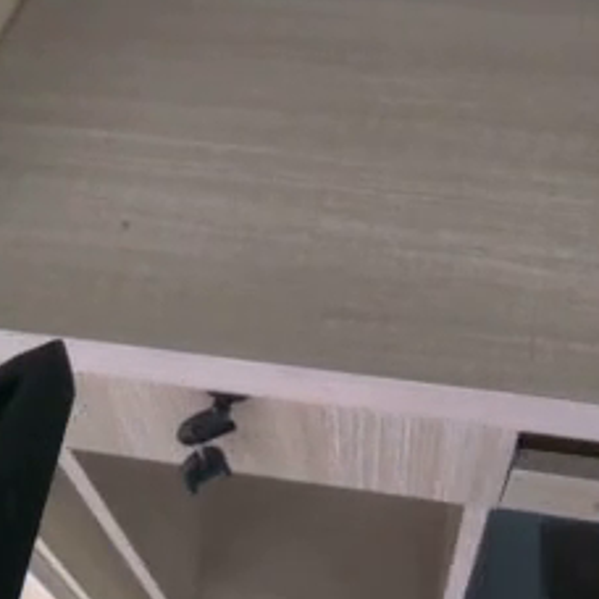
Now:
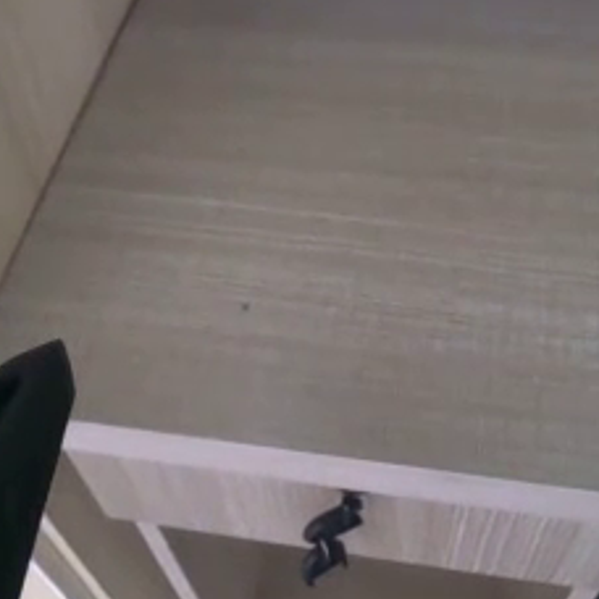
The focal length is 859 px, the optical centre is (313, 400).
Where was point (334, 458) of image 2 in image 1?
[196, 356]
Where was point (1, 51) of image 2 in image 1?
out of view
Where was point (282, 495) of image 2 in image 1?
[162, 401]
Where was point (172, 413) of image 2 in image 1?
[49, 318]
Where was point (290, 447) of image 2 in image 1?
[155, 347]
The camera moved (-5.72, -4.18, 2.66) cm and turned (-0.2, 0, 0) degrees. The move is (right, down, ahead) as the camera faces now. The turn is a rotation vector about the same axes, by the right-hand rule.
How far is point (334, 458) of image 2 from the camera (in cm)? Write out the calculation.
Same point in image 1: (196, 356)
Lens distortion: small
With the camera's turn undone = (196, 356) rotated by (0.2, 0, 0) degrees = (196, 353)
Parallax in x = 196 - 334 = -138 px
Pixels from centre = 196 - 313 = -117 px
Depth = (focal length × move right - pixels from centre × move ahead) / parallax = (859 × (-5.72) - (-117) × 2.66) / (-138) = (-4913.48 - (-311.22)) / (-138) = -4602.26 / (-138) = 33.3 cm
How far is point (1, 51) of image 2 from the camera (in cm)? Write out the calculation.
Same point in image 1: out of view, so can't triangulate
Depth ≈ 35.7 cm
